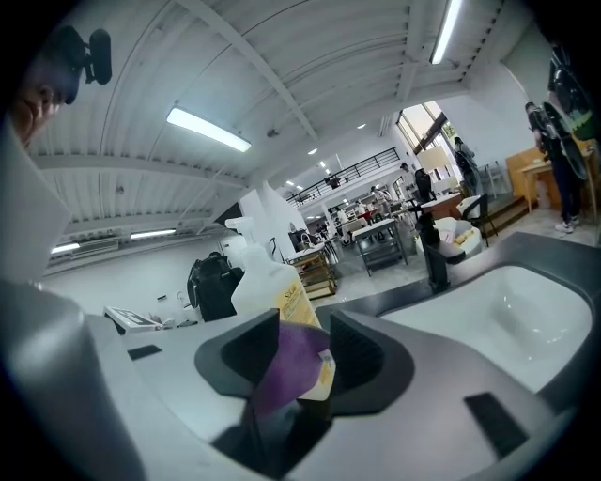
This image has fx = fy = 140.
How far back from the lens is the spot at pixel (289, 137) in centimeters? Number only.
244
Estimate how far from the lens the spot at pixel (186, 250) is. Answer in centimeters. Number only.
409
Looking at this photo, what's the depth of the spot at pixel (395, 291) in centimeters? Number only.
38
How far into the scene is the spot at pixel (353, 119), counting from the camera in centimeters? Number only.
220
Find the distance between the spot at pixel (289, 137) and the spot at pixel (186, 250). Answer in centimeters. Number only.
476
